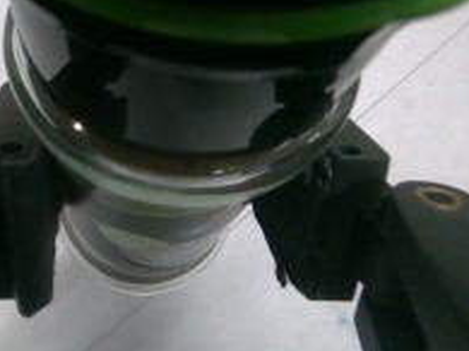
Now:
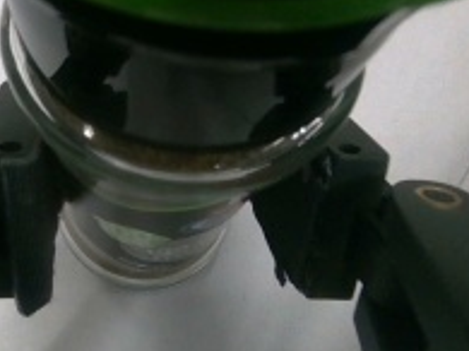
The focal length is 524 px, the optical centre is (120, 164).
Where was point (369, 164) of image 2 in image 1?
on the gripper
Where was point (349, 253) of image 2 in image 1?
on the gripper
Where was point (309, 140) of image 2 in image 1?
on the gripper
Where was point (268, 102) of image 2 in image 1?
on the gripper
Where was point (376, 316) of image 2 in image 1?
on the gripper
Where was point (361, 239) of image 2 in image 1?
on the gripper
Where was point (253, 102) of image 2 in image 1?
on the gripper
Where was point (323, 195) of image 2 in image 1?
on the gripper
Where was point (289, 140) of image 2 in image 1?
on the gripper
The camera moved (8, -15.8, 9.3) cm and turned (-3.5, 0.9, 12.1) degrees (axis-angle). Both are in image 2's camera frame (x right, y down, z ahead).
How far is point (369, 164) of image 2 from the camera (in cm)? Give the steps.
In image 1: it moves with the camera, so can't triangulate
Depth by eye ≈ 6.3 cm
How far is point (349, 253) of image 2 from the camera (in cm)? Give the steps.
In image 1: it moves with the camera, so can't triangulate
Depth by eye ≈ 6.5 cm
